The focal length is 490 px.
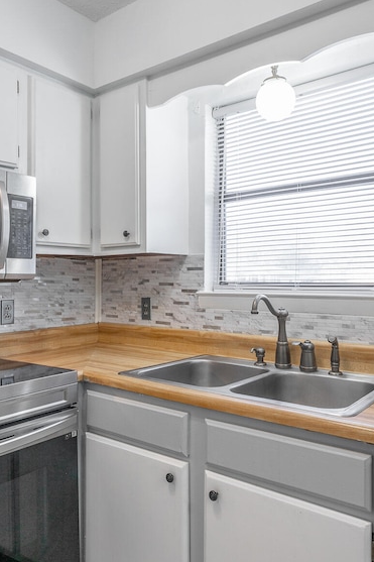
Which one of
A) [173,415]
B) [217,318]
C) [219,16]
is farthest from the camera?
[217,318]

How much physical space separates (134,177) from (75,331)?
864mm

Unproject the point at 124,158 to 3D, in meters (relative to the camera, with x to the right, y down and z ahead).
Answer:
(-0.29, -0.56, 2.26)

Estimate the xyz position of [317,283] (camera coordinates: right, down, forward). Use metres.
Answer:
(0.55, 0.01, 2.11)

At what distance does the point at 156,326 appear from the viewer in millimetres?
2459

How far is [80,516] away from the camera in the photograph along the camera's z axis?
1806 mm

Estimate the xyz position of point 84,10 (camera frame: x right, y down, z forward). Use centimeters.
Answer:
(-48, -125, 229)

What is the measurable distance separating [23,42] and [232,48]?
865mm

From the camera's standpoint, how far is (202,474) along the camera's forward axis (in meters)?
1.48

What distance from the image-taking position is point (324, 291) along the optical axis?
2.07 metres

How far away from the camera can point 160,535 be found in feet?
5.15

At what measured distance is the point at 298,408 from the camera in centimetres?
132

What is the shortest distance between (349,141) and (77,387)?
1.44m

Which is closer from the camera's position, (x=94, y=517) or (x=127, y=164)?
(x=94, y=517)

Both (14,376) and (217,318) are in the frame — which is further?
(217,318)

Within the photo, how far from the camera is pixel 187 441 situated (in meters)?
1.51

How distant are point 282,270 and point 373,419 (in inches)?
41.7

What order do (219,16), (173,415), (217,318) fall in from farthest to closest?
(217,318), (219,16), (173,415)

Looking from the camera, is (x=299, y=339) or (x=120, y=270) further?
(x=120, y=270)

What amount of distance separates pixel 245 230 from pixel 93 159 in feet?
2.67

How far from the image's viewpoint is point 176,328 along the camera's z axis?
2387 millimetres

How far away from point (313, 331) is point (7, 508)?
1.27m

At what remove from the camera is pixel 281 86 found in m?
1.88
